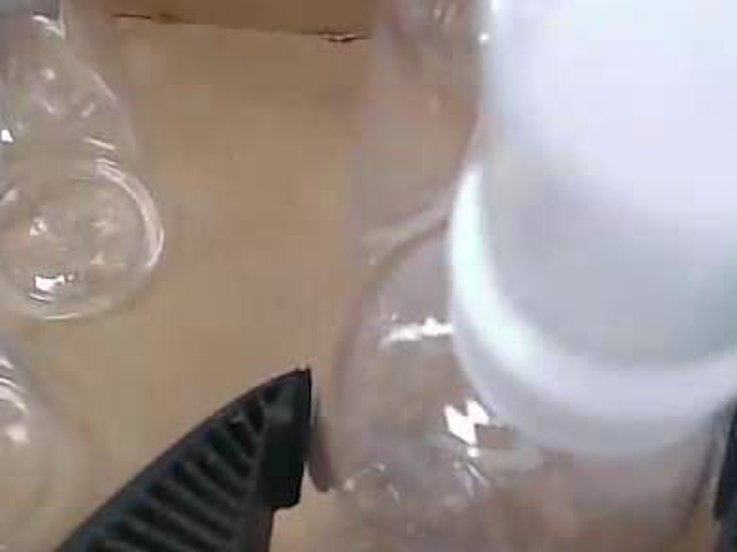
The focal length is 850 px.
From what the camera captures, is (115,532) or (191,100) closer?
(115,532)

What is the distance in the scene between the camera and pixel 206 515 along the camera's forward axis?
96 millimetres

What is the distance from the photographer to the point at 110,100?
191 mm

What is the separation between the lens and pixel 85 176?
0.18 m

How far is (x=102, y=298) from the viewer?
174mm

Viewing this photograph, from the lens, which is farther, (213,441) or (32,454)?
(32,454)

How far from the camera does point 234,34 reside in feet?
0.66

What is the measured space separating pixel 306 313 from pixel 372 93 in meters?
0.06

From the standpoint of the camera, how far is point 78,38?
19.7 cm

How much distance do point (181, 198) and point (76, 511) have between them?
65mm

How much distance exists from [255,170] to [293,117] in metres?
0.02

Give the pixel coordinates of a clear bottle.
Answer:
[496, 507]

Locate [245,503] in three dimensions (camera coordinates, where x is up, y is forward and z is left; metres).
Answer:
(-0.026, 0.099, 0.014)

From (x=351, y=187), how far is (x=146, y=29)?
6.3 cm

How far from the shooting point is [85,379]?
0.549 ft

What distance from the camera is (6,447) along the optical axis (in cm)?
16.1

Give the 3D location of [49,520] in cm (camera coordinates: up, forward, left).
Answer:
(-4.3, 15.7, 5.6)
